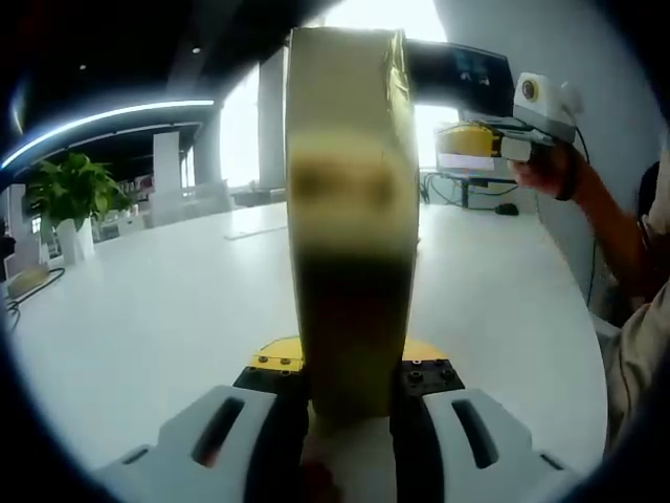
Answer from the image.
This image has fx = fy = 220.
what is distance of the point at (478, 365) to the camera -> 106 millimeters or so.
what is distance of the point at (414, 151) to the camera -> 63 millimeters or so.
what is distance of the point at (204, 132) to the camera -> 3806 millimeters or so.
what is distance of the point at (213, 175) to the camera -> 3769 millimeters or so.
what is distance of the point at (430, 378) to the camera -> 68 millimeters or so.
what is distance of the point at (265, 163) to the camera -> 2598 millimeters or so.
